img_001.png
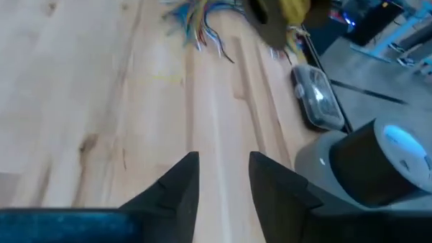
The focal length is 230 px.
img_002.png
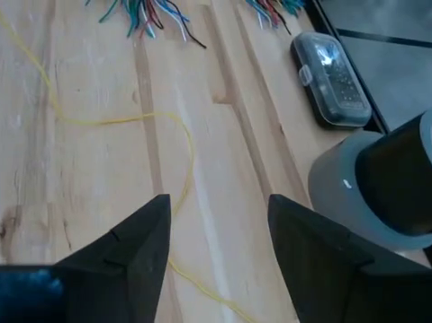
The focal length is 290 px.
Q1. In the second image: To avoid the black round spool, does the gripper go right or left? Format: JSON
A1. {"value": "left"}

